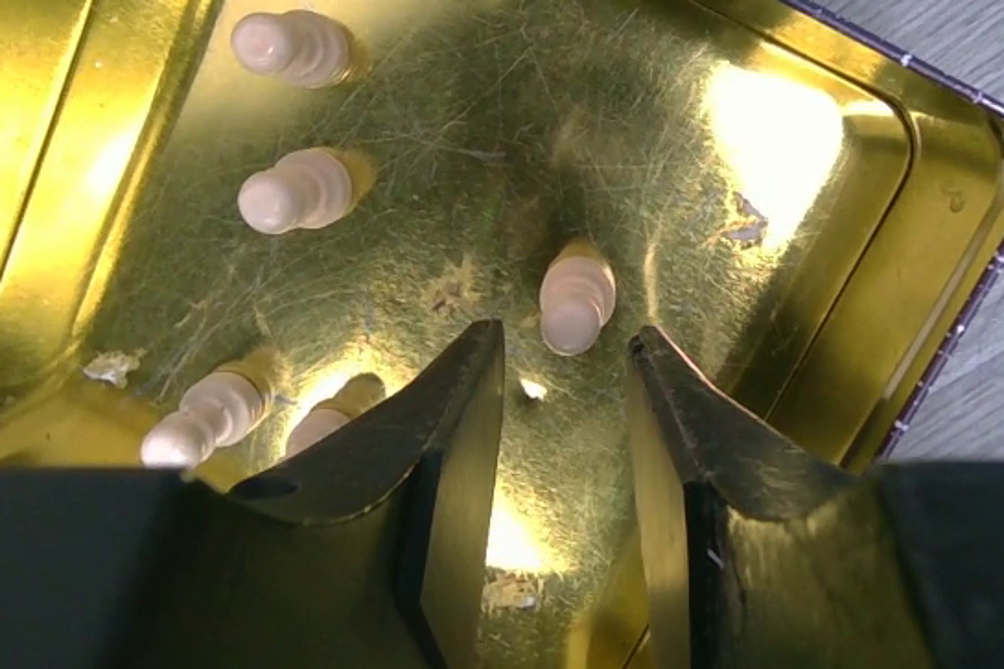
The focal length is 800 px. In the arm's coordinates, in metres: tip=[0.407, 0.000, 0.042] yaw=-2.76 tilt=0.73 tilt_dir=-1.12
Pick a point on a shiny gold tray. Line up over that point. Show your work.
Shiny gold tray: pixel (610, 93)
Going straight down, the gripper lands at: (560, 342)
Offset right in the picture ≈ 0.009 m
Offset up in the picture ≈ 0.047 m
Picture right, in the arm's axes = (cos(yaw), sin(yaw)) = (cos(-2.76), sin(-2.76)) = (-0.928, -0.372)
Picture up, in the arm's axes = (-sin(yaw), cos(yaw)) = (0.372, -0.928)
Move = offset right × picture right + offset up × picture up = 0.009 × (-0.928, -0.372) + 0.047 × (0.372, -0.928) = (0.009, -0.047) m
Target = tip + move = (0.407, 0.000) + (0.009, -0.047) = (0.416, -0.047) m
Distance to move = √(0.009² + (-0.047)²) = 0.048 m
Lined up to begin with (within 0.02 m)? 0.048 ≥ 0.02, so no
